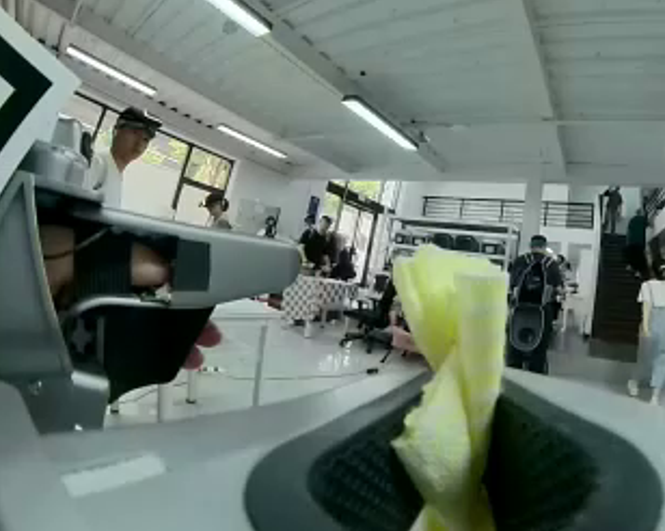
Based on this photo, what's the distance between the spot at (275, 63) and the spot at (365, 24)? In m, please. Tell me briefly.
They're about 1.23 metres apart.
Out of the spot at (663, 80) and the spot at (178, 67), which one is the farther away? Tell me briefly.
That would be the spot at (178, 67).
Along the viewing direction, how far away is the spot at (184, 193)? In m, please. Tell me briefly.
That's 5.98 metres.
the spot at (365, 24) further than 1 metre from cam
yes
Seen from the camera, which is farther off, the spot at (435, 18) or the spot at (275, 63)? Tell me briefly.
The spot at (275, 63) is the more distant one.
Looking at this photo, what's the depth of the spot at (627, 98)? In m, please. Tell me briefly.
It's about 1.70 metres away.
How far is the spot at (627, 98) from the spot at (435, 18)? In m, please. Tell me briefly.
Around 1.80 metres, point to point.
